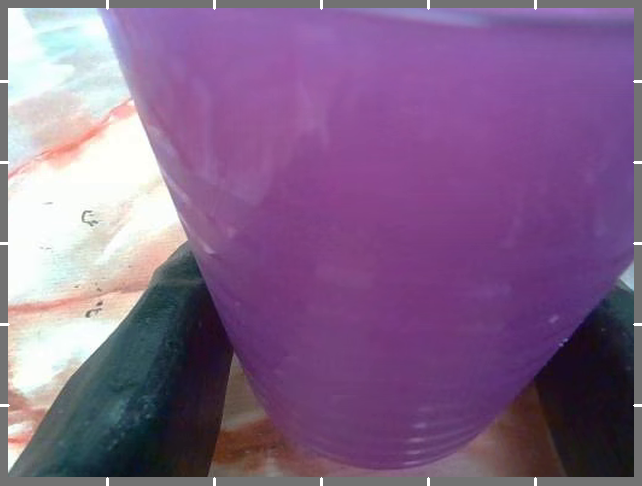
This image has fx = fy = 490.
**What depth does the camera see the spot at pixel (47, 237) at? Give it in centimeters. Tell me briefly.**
I'd estimate 14.0 centimetres.

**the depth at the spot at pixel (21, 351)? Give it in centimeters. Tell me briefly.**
It's about 11.3 centimetres away.

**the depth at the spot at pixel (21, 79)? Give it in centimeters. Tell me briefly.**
About 20.8 centimetres.

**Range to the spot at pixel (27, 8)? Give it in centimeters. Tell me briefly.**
Close to 26.5 centimetres.

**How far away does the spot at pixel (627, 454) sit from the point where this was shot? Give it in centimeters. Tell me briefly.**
Depth: 5.9 centimetres.

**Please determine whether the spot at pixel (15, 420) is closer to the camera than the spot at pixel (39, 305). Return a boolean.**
true

